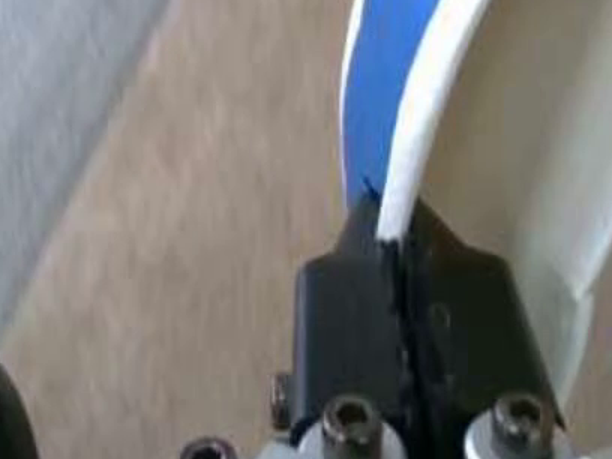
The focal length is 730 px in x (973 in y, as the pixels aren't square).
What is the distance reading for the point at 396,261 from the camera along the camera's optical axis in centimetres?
12.6

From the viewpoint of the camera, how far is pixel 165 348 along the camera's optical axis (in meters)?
0.434

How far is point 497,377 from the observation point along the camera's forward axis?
10.4cm

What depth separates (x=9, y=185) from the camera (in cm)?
60.9

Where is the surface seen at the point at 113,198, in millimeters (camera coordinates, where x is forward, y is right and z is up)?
(528, -138, 16)

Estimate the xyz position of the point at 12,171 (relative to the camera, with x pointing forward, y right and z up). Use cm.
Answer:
(61.6, -24.5, 3.6)

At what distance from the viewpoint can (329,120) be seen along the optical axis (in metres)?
0.443

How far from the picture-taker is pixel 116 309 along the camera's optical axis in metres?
0.474

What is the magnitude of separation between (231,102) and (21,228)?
0.196m

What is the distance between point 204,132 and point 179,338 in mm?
121

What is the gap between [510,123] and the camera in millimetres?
172

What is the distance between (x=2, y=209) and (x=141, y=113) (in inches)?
5.55

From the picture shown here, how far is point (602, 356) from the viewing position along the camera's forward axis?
29.8 cm

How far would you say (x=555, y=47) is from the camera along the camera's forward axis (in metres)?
0.167

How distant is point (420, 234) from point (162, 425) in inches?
12.12

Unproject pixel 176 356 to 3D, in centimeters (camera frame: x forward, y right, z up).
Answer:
(42.7, -7.5, -5.6)

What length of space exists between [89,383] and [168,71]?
19.5 cm
